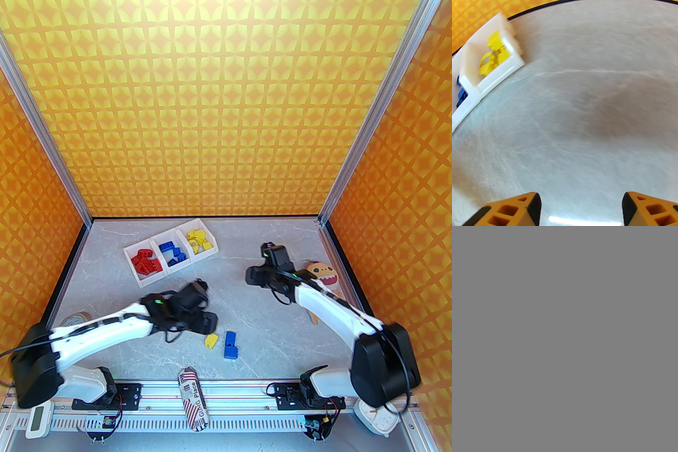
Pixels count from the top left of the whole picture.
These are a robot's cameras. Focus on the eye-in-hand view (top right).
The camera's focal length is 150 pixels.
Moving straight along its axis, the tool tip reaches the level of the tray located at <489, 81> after 7.3 inches.
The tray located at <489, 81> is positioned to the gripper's left.
